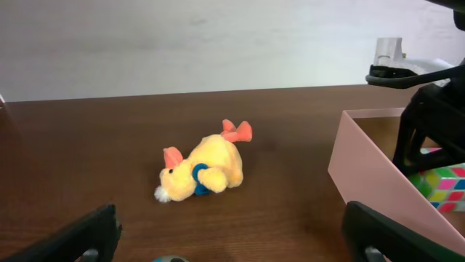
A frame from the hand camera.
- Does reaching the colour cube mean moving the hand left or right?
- Pretty sure it's right.
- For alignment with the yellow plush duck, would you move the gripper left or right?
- That's left.
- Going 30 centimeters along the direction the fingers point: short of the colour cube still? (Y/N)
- N
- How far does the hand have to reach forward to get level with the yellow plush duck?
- It's 17.2 centimeters.
